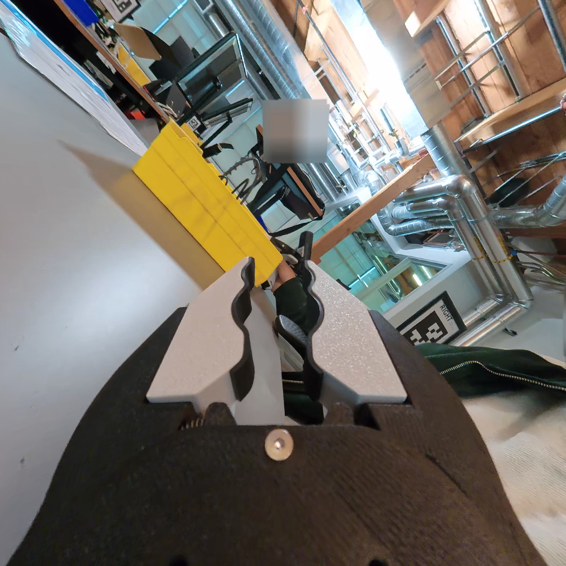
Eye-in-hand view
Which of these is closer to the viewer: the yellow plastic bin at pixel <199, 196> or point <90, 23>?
the yellow plastic bin at pixel <199, 196>

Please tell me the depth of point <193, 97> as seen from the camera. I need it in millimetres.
1114 millimetres

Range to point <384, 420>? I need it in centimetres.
5.8 centimetres

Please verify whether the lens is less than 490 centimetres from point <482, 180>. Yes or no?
yes

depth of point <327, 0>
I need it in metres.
3.111 metres

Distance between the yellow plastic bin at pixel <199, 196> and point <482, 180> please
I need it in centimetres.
386.1 centimetres

